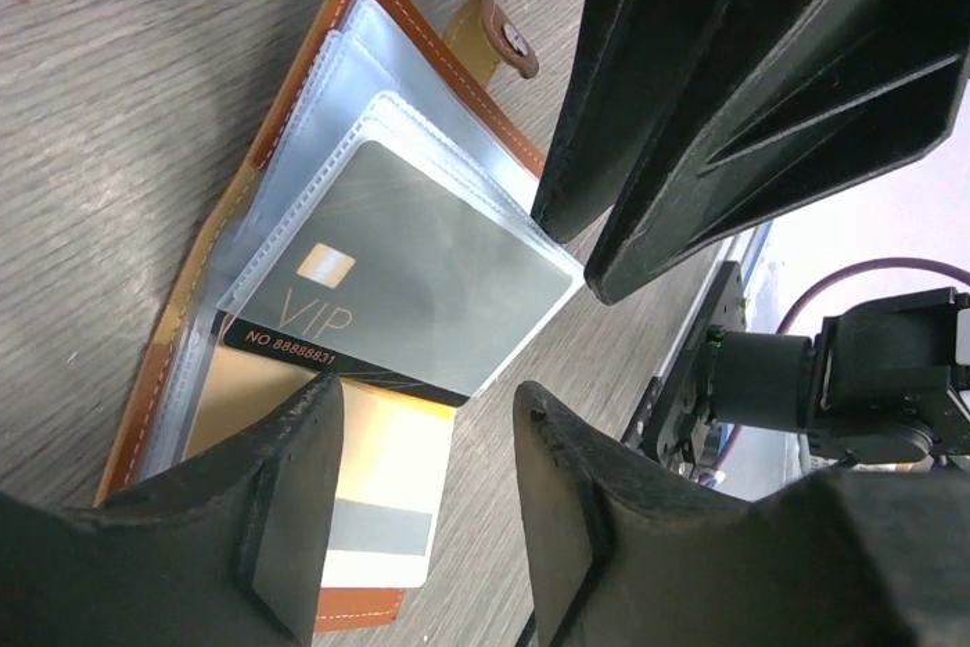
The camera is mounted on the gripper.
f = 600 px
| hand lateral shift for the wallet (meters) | 0.024 to the left |
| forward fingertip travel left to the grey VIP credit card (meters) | 0.014 |
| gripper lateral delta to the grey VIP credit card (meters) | 0.005 to the left |
